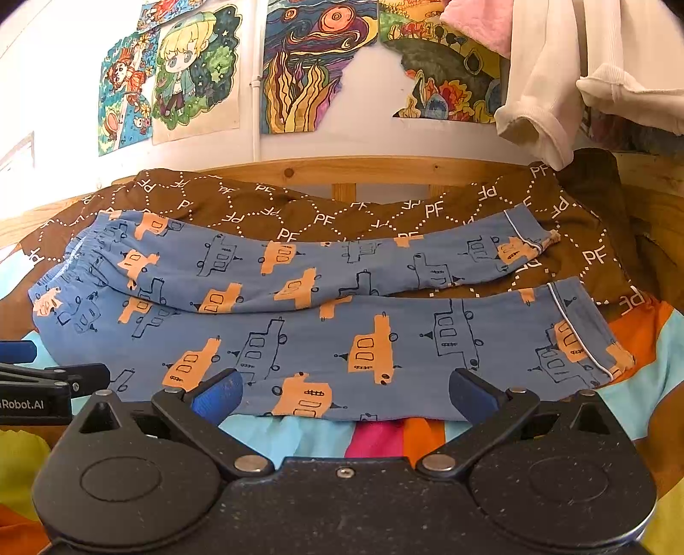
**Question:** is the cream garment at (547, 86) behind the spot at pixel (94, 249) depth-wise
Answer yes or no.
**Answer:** No.

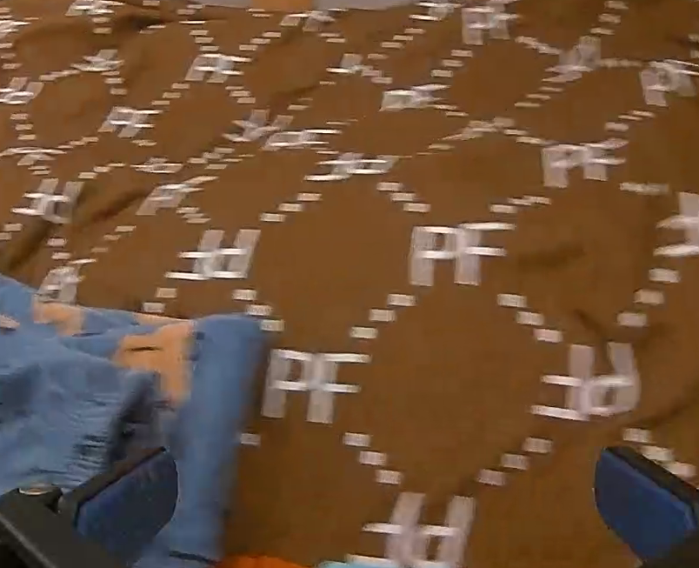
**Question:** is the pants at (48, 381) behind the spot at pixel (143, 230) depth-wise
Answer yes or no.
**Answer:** No.

